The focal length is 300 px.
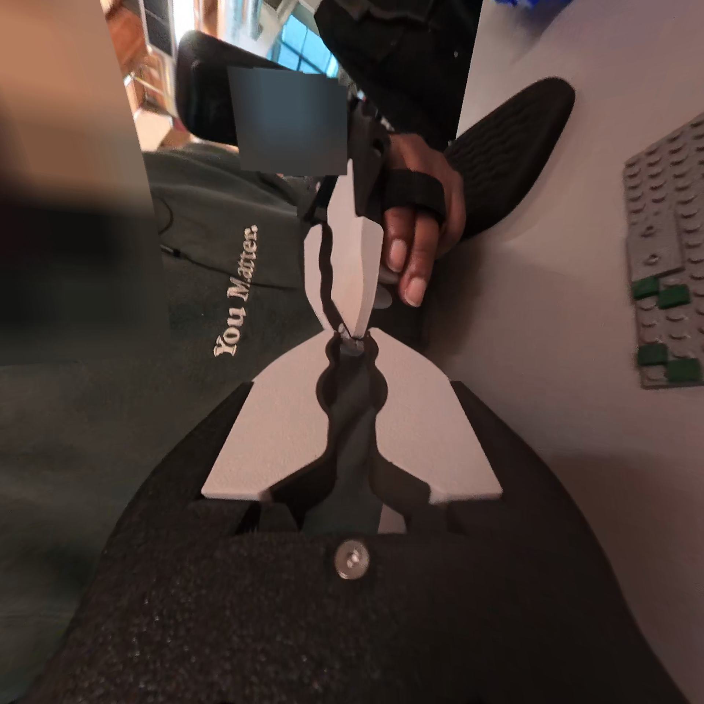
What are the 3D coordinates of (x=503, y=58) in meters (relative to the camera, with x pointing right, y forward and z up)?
(0.182, 0.353, 0.351)

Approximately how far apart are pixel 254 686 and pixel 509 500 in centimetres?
5.3

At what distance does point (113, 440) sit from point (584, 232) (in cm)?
30.8

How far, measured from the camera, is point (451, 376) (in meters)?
0.228

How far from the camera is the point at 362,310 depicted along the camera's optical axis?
13.9 cm

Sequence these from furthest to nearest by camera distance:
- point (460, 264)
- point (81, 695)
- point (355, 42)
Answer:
point (355, 42) > point (460, 264) > point (81, 695)

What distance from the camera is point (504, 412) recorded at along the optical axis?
17.6 cm

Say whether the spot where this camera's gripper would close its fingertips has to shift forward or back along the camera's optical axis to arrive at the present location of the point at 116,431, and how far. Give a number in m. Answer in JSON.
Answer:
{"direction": "forward", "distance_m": 0.038}

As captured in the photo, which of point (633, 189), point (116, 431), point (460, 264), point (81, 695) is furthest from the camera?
point (460, 264)

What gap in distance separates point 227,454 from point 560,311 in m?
0.183

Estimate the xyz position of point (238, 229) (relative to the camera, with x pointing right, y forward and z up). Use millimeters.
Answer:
(-102, 266, 110)

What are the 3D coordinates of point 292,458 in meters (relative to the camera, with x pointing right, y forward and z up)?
(-0.014, 0.071, -0.025)

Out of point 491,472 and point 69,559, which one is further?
point 69,559

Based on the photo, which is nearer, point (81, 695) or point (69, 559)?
point (81, 695)

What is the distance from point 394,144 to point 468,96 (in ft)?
1.148

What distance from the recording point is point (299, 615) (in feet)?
0.142

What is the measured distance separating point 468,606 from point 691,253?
0.557 feet

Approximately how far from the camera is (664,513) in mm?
104

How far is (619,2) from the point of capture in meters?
0.216

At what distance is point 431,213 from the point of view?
168 mm

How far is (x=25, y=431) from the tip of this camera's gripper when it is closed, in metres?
0.193

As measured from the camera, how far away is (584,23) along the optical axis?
244mm

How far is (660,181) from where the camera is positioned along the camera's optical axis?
0.480 ft

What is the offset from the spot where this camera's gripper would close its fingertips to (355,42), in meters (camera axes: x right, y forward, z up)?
(0.012, 0.811, 0.993)

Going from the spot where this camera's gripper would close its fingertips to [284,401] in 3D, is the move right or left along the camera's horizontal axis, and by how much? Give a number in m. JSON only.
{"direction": "left", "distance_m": 0.020}

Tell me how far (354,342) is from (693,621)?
5.74 inches

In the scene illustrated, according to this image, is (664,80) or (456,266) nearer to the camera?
(664,80)
